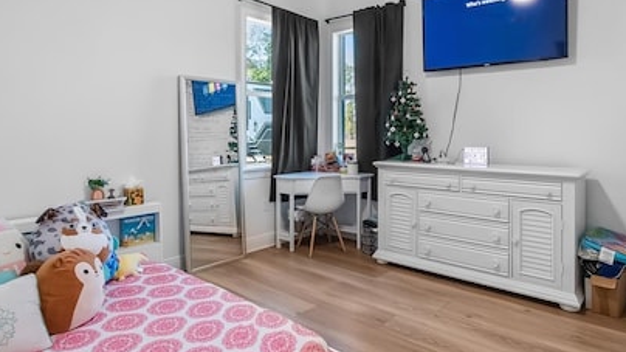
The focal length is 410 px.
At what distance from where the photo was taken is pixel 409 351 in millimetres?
2140

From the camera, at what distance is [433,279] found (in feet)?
10.4

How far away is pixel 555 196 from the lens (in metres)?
2.57

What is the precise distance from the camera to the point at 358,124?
4.09 meters

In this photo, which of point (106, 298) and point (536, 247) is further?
point (536, 247)

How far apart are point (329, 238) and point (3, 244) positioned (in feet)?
9.32

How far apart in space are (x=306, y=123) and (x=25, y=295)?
9.51ft

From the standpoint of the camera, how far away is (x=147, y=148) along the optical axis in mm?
3270

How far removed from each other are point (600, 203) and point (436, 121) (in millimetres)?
1441

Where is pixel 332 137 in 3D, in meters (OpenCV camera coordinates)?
(0.23, -0.44, 4.55)

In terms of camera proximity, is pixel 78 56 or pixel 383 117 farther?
pixel 383 117

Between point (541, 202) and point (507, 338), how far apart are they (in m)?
0.94

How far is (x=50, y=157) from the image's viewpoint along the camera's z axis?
9.11ft

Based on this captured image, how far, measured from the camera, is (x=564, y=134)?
2926 mm

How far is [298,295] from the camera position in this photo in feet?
9.62

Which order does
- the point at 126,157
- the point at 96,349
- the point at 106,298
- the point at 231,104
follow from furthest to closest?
the point at 231,104 > the point at 126,157 > the point at 106,298 > the point at 96,349

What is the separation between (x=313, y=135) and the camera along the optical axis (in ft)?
14.4

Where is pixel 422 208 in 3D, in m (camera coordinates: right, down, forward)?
(0.88, 0.26, 3.26)

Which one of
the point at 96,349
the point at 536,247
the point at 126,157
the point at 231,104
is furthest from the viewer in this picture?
the point at 231,104

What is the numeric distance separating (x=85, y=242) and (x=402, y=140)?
8.22 ft

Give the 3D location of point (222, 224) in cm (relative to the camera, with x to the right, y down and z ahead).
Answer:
(-80, 42, 374)

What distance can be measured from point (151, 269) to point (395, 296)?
1.61m

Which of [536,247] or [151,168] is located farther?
[151,168]
